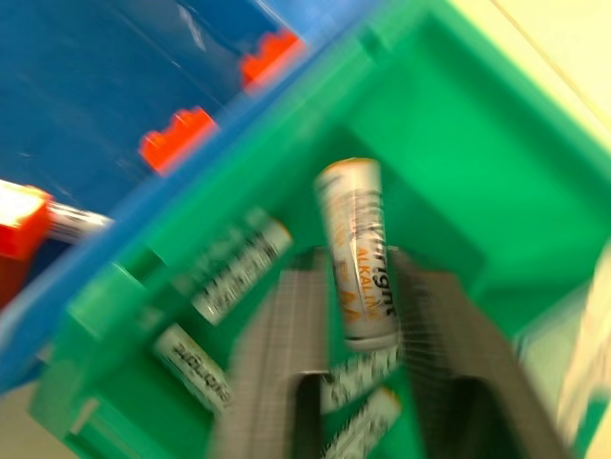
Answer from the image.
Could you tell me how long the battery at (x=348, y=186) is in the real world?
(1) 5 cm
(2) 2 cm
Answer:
1
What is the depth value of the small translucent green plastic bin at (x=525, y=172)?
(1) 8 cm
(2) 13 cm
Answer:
2
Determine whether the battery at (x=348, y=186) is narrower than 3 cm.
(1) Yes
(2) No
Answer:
1
